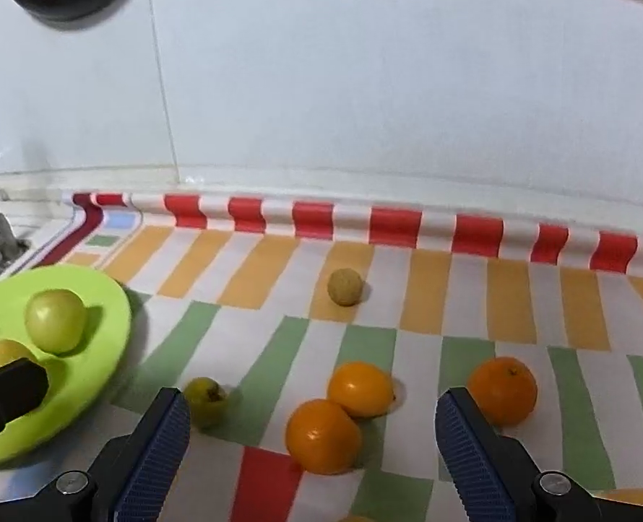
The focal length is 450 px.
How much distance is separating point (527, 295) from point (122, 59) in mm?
438

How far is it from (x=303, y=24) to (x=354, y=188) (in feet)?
0.51

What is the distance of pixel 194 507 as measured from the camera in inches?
7.95

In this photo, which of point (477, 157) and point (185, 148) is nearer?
point (477, 157)

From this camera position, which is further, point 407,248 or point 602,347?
point 407,248

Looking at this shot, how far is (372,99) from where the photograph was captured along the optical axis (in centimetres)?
36.0

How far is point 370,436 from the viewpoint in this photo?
0.24 metres

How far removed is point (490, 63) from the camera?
0.32 metres

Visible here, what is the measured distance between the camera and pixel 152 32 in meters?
0.36

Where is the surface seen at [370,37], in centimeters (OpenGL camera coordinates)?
(4.1, 18.3, -33.0)

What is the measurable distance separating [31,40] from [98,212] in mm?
231

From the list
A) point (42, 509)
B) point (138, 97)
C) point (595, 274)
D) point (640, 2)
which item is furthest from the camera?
point (138, 97)

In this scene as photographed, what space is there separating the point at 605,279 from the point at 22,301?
0.53 m

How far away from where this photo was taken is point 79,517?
2.40 inches

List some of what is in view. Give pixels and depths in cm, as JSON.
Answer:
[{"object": "lime green plate", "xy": [105, 347], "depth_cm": 28.4}, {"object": "large pale green fruit", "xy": [55, 320], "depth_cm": 27.3}, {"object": "small green fruit", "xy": [206, 401], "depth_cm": 23.8}]

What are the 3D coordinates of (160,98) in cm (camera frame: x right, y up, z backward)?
(-16.0, 16.3, -40.3)

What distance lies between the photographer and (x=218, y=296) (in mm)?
354

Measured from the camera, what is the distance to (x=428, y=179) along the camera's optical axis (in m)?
0.39
